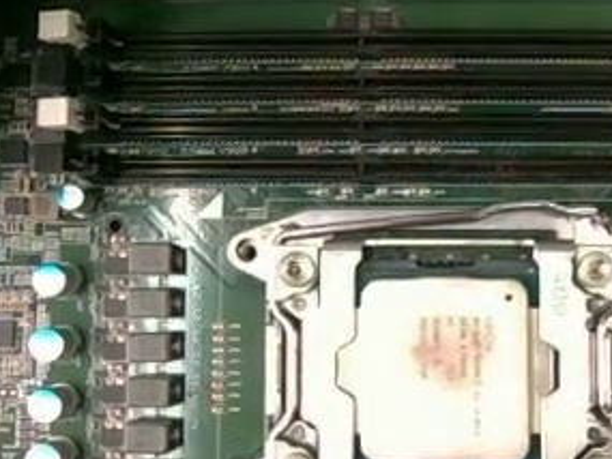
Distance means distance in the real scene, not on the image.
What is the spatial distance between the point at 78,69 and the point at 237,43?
0.037m

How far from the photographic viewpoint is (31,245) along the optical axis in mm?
211

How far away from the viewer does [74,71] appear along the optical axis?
7.83 inches

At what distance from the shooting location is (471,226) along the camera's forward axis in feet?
0.652

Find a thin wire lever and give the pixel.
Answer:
(417,219)

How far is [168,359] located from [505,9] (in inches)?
4.52

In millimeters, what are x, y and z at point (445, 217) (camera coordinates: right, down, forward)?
(32, -3, 195)

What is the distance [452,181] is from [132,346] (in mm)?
83

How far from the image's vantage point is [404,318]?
0.628 feet

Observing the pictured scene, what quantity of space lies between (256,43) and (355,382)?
8.4cm

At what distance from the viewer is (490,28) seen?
200mm

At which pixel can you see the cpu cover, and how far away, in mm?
[314, 372], 194 mm

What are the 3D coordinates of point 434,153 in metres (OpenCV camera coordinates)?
(0.031, -0.018, 0.201)

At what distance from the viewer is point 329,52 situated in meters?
0.204

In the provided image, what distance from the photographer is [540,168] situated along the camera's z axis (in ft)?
0.645

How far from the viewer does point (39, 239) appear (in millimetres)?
211
